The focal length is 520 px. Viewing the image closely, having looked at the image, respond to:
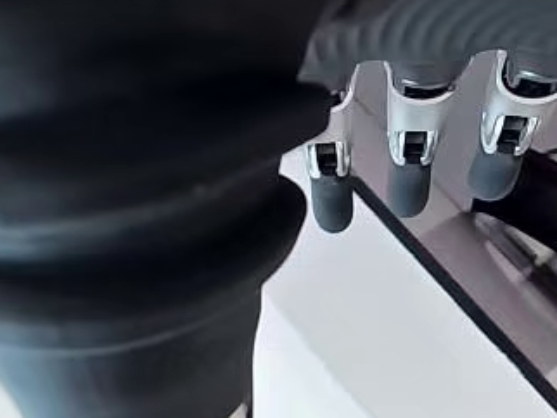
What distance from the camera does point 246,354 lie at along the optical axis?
93 millimetres

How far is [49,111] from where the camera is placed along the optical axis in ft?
0.183

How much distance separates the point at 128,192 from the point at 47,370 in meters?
0.036

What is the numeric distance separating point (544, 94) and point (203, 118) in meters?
0.103

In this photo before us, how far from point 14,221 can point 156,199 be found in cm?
1.5

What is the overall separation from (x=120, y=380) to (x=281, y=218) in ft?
0.113

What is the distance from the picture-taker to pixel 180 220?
0.219ft

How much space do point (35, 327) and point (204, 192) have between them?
0.028m

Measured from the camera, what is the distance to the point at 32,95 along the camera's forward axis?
54 millimetres

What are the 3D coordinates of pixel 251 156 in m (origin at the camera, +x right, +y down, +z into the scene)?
(-0.003, -0.006, 0.066)

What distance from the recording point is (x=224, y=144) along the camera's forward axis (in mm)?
62

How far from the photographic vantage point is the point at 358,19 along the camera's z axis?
0.243 feet

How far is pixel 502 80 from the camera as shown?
12.5 centimetres

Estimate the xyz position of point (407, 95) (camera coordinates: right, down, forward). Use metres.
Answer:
(0.039, -0.034, 0.155)

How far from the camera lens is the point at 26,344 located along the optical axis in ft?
0.237

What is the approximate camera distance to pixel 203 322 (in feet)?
0.251

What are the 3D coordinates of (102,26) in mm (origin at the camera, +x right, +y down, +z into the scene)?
(-16, -17, 51)
